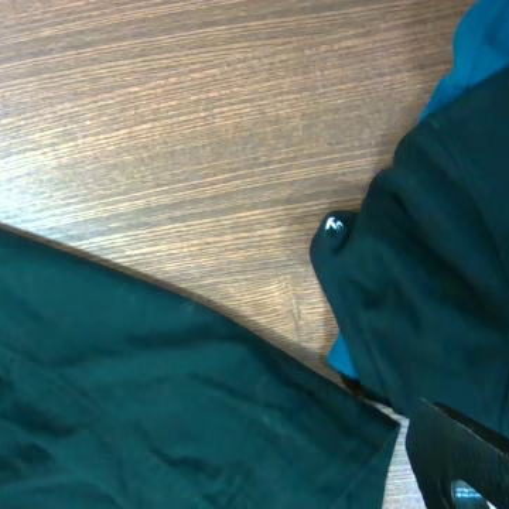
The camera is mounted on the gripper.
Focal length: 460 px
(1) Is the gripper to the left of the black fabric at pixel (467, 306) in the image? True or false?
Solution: true
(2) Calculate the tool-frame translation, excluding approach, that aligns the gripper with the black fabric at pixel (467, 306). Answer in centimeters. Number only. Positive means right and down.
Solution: (15.2, 6.4)
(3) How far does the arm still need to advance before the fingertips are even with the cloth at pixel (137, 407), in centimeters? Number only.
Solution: 15.8
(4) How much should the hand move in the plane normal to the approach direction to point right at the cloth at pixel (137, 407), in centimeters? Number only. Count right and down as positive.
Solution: (-4.0, 14.5)
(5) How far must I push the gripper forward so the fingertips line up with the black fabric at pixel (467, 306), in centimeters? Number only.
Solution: 15.2
